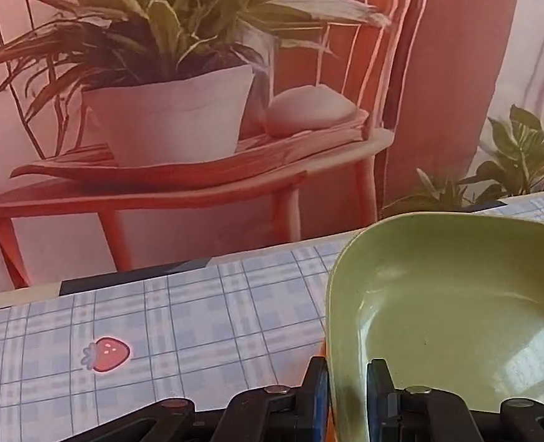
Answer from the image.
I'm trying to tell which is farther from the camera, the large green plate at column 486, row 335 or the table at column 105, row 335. The table
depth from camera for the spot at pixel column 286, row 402 10.1 centimetres
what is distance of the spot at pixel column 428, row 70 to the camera 42.1 centimetres
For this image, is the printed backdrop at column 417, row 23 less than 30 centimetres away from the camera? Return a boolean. False
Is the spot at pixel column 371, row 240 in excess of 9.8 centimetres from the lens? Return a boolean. True
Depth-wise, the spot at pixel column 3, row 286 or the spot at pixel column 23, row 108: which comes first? The spot at pixel column 23, row 108
